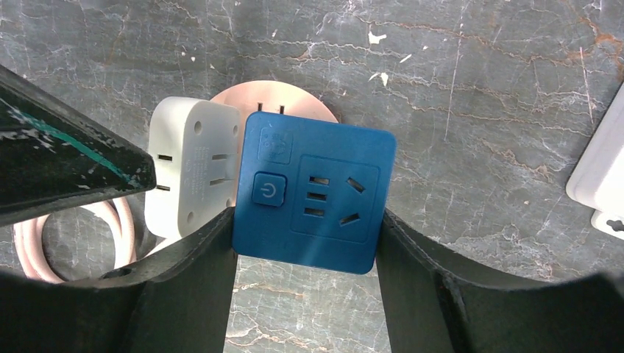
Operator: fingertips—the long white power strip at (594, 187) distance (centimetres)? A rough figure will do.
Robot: 16 centimetres
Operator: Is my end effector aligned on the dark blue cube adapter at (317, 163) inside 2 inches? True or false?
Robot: true
